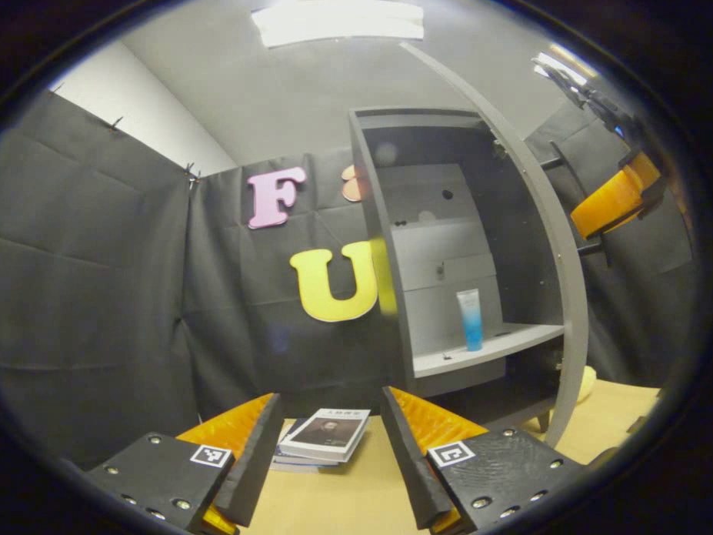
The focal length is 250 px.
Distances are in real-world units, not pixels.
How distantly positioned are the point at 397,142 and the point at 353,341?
797 mm

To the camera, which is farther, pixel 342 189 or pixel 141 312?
pixel 342 189

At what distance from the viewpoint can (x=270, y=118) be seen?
188.6cm

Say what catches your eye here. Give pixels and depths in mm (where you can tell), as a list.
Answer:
- wooden table (346,502)
- small blue-and-white tube (470,319): 449 mm
- door (561,247)
- grey cabinet (446,247): 736 mm

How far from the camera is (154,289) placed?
69.2 cm

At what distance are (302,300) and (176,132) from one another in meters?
1.848

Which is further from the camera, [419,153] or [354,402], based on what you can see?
[354,402]

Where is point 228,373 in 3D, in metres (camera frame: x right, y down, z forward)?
(-0.550, 0.530, 0.875)

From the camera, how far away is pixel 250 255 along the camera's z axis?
99.5 centimetres

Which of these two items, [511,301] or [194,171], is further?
[194,171]

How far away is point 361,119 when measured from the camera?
48.8cm

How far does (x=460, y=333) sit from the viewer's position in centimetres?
67.9

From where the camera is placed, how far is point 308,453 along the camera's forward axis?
1.451ft

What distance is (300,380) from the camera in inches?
35.04

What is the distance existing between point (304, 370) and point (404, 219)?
753 millimetres

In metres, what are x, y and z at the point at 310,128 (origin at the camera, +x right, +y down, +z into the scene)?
(-0.429, -1.639, 2.149)

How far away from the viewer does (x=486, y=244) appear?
73.3 cm

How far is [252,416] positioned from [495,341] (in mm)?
530
